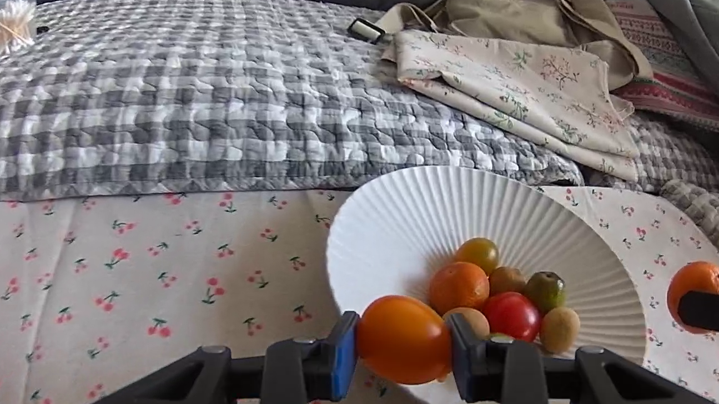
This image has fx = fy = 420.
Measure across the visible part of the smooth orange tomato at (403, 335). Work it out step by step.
Actual size ≈ 3.0 cm
Edge pixels: (403, 296), (403, 383)
Size in pixels = 383 - 296 = 87 px
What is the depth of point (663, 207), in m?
0.412
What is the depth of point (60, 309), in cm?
18.5
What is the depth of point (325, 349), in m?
0.106
